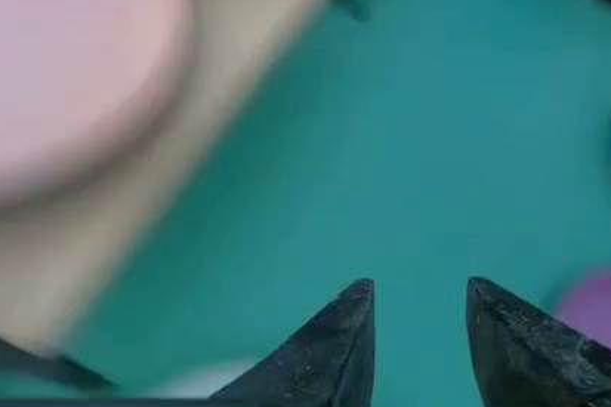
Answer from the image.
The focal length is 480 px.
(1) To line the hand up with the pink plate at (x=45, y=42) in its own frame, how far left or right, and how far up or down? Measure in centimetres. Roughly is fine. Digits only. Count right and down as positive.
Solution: [-15, -6]
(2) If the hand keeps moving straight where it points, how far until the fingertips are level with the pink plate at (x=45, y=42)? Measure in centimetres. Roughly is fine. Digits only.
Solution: 12
